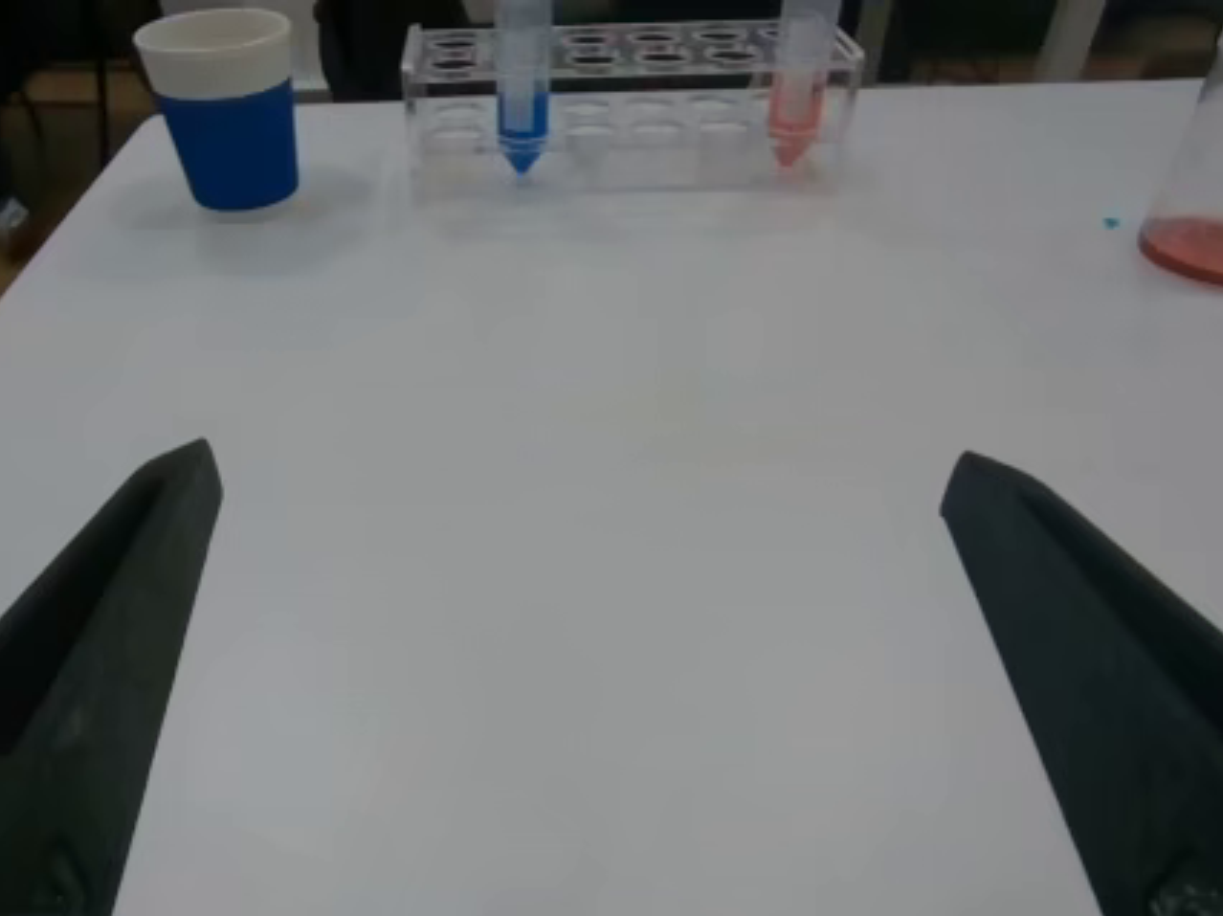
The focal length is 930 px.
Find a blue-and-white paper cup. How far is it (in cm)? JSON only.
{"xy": [213, 53], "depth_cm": 43.4}
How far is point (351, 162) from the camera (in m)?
0.556
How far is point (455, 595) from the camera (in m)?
0.299
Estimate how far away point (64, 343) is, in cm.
41.8
